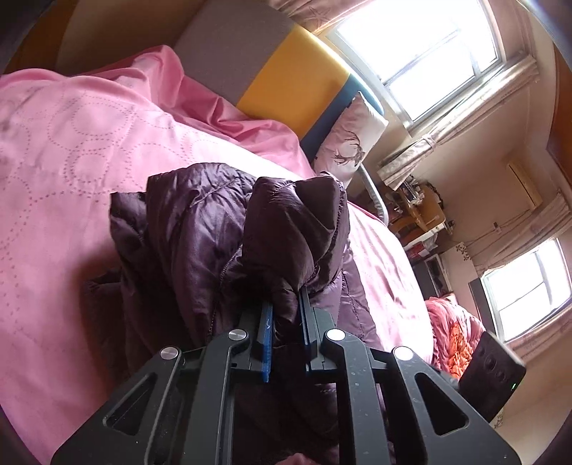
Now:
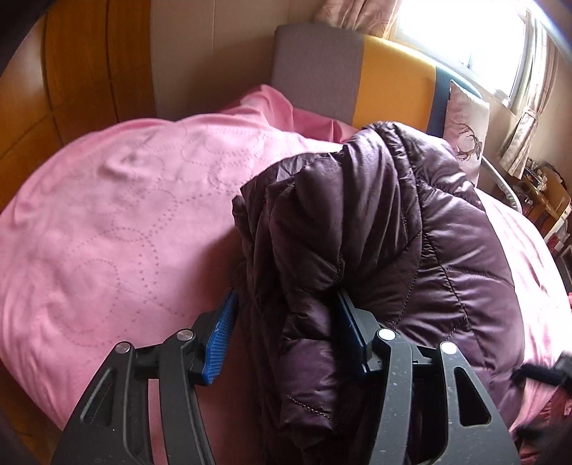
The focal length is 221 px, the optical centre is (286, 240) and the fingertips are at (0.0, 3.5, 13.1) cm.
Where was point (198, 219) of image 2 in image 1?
[50, 227]
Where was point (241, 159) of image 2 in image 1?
[102, 146]
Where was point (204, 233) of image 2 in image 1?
[55, 247]
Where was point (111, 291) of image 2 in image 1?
out of view
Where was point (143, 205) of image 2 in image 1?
[3, 200]
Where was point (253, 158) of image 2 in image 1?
[114, 147]
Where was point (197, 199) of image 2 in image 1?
[50, 198]
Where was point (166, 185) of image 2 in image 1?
[26, 173]
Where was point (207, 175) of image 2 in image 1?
[64, 164]
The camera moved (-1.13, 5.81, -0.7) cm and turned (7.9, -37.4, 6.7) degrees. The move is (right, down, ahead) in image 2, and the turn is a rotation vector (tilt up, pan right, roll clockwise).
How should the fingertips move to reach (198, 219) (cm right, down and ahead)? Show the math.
Match in image 1: (50, 227)
Lens distortion: too large to triangulate
Estimated depth ≈ 24.3 cm
Right of the camera ≈ -10.2 cm
Down from the camera ≈ -2.4 cm
Offset = (right, down, depth) - fingertips = (-10.2, -2.4, 24.3) - (0.0, 3.5, 13.1) = (-10.2, -5.9, 11.2) cm
Between the fingers? no
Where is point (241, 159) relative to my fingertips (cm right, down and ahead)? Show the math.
Match in image 1: (102, 146)
Lens distortion: too large to triangulate
Estimated depth ≈ 32.6 cm
Right of the camera ≈ -7.0 cm
Down from the camera ≈ -12.7 cm
Offset = (right, down, depth) - fingertips = (-7.0, -12.7, 32.6) - (0.0, 3.5, 13.1) = (-7.0, -16.2, 19.5) cm
Between the fingers? no
